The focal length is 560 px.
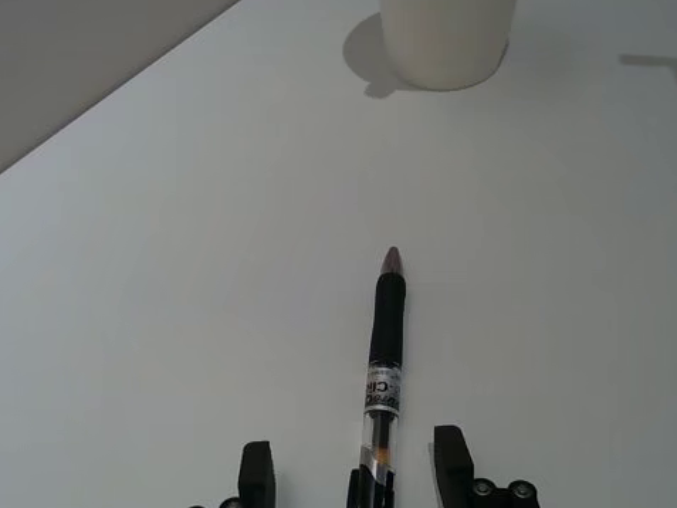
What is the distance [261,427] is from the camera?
191mm

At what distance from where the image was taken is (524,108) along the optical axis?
287mm

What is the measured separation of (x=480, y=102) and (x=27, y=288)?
23.4 cm

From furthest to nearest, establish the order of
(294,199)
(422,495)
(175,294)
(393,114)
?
(393,114)
(294,199)
(175,294)
(422,495)

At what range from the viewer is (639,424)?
182mm

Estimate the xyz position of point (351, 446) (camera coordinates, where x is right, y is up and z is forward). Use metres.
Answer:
(0.004, -0.065, 0.186)

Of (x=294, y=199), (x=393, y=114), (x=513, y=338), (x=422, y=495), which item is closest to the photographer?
(x=422, y=495)

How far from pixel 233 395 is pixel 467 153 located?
15.7cm

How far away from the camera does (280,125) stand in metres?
0.296

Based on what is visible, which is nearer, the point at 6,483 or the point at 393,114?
the point at 6,483

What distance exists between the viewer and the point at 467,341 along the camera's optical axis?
20.7cm

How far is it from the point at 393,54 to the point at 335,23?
0.240 ft

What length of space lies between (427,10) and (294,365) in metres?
0.176

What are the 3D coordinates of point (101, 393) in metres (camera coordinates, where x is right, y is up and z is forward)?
(-0.087, -0.051, 0.202)

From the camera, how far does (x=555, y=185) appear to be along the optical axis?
252 mm

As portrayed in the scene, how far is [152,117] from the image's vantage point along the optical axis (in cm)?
31.0

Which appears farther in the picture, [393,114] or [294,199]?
[393,114]

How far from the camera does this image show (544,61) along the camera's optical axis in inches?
12.22

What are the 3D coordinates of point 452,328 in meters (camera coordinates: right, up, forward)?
(0.043, -0.028, 0.211)

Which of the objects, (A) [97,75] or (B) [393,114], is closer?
(B) [393,114]

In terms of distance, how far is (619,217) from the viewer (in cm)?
23.7

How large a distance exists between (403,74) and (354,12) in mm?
87

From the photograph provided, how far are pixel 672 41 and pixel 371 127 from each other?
176mm
